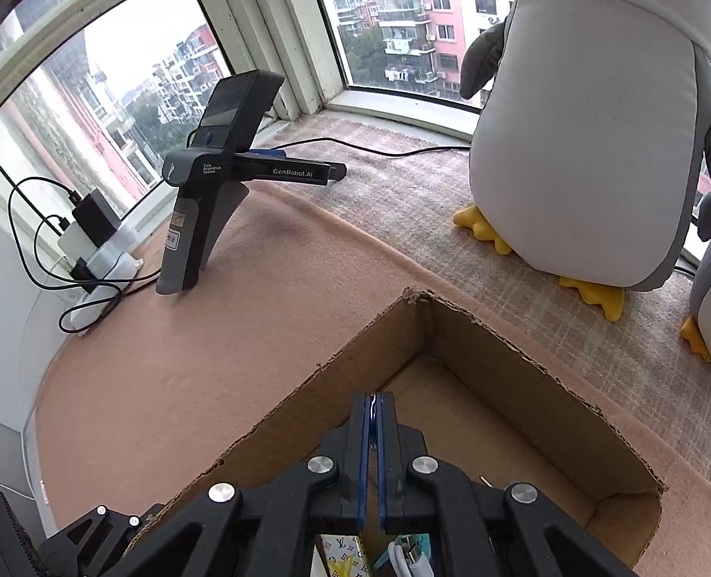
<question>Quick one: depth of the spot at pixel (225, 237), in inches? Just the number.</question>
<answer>12.4</answer>
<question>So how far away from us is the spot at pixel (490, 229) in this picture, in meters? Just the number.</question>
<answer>0.229</answer>
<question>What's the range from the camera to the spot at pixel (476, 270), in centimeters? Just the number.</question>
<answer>22.2</answer>
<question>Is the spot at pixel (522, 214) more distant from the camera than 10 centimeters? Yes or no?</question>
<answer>Yes.</answer>
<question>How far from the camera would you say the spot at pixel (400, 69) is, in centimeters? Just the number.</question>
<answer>33.9</answer>
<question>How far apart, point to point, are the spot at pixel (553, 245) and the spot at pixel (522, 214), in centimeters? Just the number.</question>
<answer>2.9</answer>
